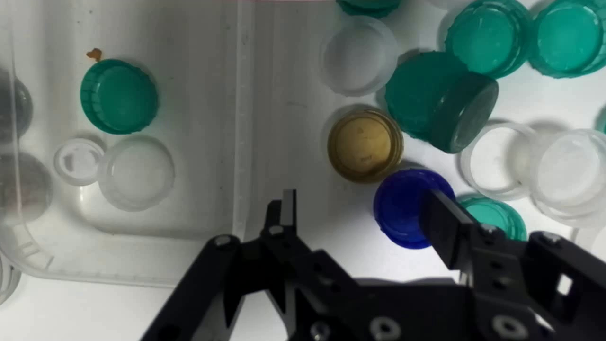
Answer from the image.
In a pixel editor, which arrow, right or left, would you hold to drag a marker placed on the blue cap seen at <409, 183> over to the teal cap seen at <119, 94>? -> left
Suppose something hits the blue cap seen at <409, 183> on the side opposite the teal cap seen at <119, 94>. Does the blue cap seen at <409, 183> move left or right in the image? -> left
